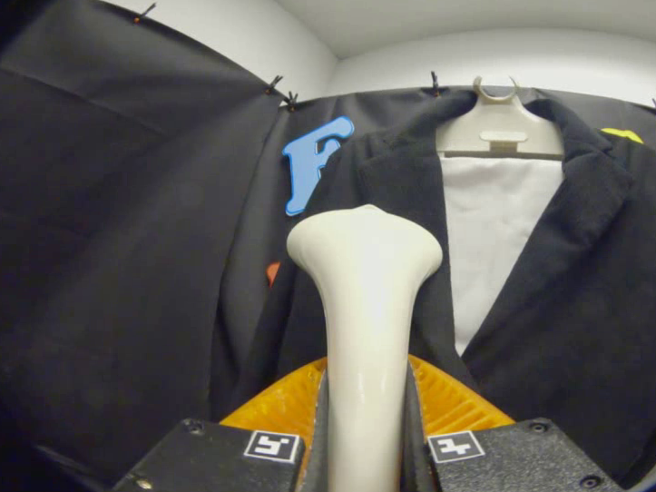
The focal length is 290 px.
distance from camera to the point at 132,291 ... 632 millimeters
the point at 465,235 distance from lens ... 202 millimeters
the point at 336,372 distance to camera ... 111 millimeters
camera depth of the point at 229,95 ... 875 millimeters
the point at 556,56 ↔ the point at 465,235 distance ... 1730 millimeters
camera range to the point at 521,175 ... 192 millimeters
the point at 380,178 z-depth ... 237 millimeters
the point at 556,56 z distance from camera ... 849 millimeters
